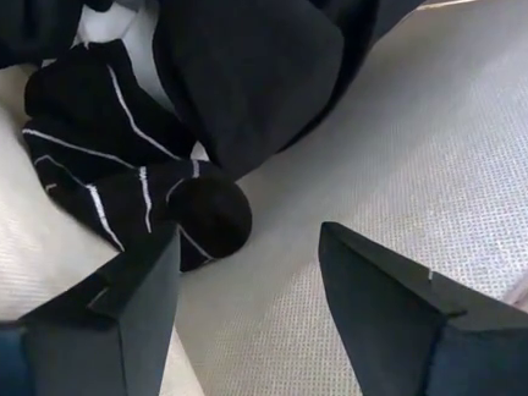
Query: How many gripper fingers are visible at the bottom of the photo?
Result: Two gripper fingers are visible.
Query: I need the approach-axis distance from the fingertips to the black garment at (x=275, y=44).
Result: About 3.9 inches, forward only.
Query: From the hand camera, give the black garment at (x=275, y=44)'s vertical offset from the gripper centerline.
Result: The black garment at (x=275, y=44) is 2.0 inches up.
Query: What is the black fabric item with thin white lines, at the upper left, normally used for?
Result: Being worn as clothing
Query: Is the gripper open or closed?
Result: The gripper is open.
